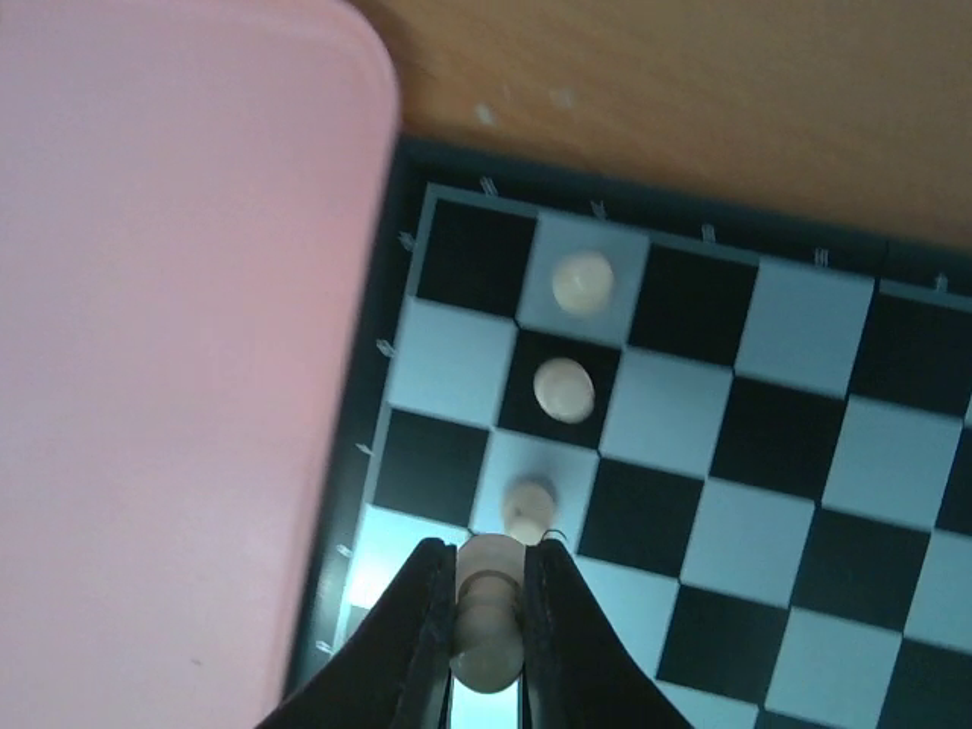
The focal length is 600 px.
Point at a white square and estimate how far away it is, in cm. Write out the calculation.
Position in the image: (896, 451)
Opposite edges: (877, 518), (907, 408)
Apparent span = sqrt((907 - 877)^2 + (518 - 408)^2) = 114 px
True span ≈ 3.2 cm
Depth = focal length * true span / apparent span = 600 * 3.2 / 114 = 16.8 cm
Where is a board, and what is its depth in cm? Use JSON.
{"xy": [761, 482], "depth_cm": 17.0}
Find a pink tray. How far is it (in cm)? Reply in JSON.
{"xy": [198, 148], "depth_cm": 19.0}
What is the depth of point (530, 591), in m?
0.074
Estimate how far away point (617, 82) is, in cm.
18.2
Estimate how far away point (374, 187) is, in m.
0.186
